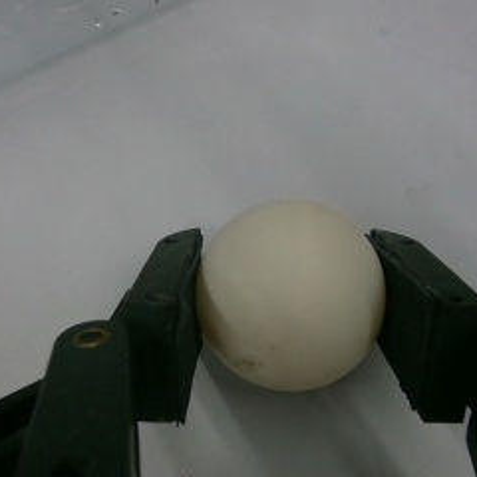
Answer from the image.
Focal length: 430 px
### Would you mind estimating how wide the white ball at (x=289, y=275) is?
0.032 meters.

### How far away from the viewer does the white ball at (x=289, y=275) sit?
0.064 meters.

